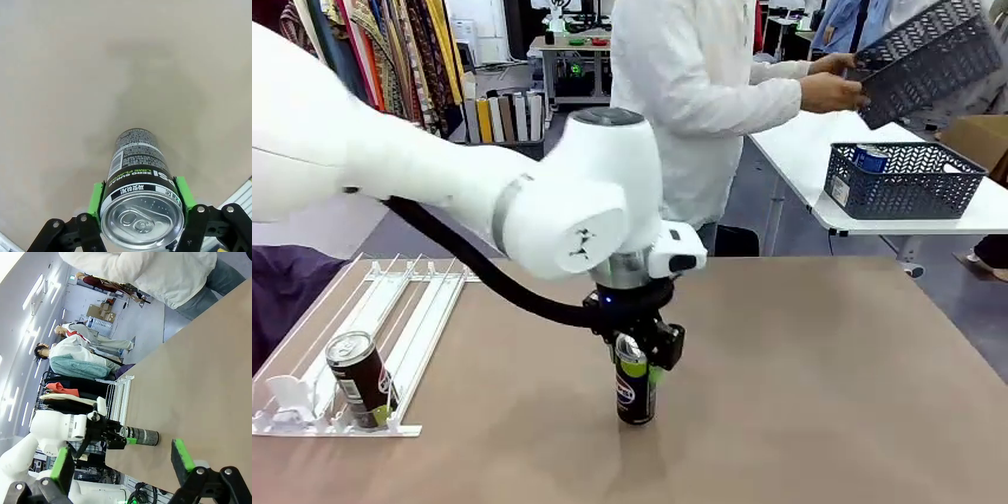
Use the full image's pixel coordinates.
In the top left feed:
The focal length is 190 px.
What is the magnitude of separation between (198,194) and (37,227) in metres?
0.29

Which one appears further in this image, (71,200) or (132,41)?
(71,200)

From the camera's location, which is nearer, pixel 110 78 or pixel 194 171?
pixel 110 78

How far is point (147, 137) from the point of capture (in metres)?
0.20

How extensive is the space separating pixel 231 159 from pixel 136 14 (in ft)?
0.81

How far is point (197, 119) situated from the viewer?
241 mm

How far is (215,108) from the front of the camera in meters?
0.24

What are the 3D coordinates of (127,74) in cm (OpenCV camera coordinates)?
(0.1, -6.3, 22.9)

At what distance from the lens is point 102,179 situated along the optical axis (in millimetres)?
261

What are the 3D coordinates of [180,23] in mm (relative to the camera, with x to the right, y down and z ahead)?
(69, -133, 214)

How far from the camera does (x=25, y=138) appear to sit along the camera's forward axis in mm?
247

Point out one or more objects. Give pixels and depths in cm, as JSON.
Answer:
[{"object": "black can", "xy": [136, 157], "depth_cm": 14.6}]

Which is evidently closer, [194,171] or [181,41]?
[181,41]

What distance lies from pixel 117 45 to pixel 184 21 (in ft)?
0.30

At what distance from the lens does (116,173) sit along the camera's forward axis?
0.13m

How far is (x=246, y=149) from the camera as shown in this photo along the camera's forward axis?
251 millimetres

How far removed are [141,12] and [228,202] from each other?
48.5 centimetres

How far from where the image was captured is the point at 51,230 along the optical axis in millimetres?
94
